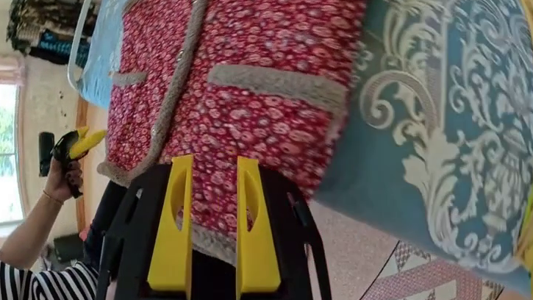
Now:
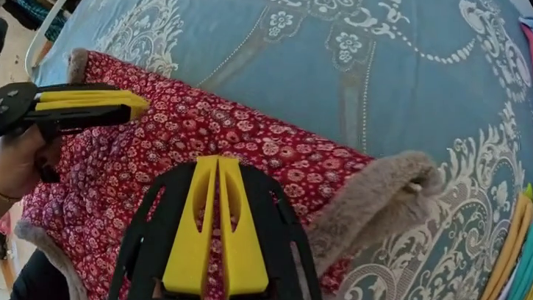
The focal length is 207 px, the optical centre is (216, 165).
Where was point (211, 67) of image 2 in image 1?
hidden
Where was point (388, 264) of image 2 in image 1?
[403, 67]
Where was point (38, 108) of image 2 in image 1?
moved
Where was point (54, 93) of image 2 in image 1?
moved
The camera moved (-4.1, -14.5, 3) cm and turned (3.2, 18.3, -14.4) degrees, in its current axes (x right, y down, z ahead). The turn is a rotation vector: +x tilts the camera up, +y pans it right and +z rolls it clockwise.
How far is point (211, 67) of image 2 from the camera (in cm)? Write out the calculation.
Match in image 1: hidden, so can't triangulate
Estimated depth ≈ 27.5 cm
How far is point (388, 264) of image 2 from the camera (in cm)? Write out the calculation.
Match in image 1: (403, 67)
Lens distortion: too large to triangulate
Estimated depth ≈ 15.5 cm
